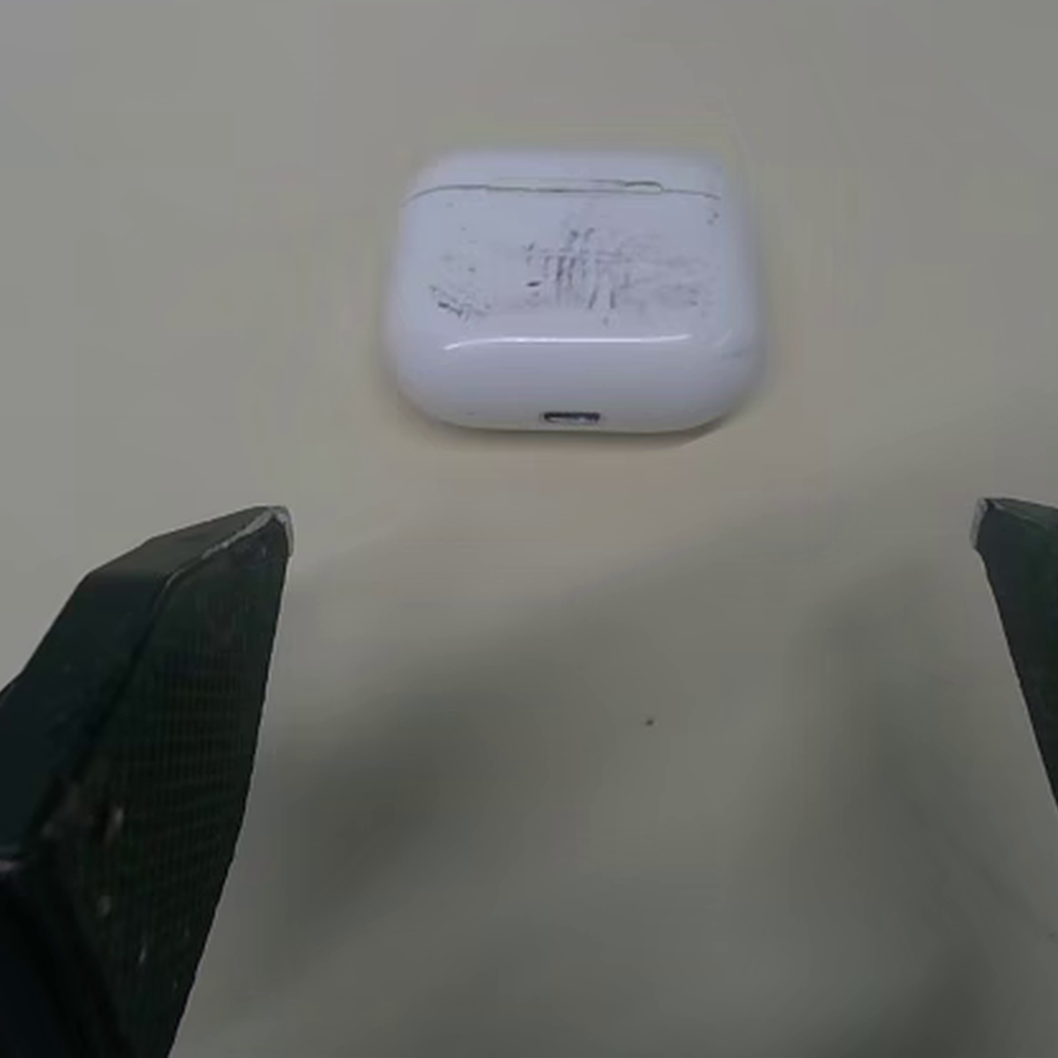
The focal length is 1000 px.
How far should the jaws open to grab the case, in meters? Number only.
0.047
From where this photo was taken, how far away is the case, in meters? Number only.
0.123
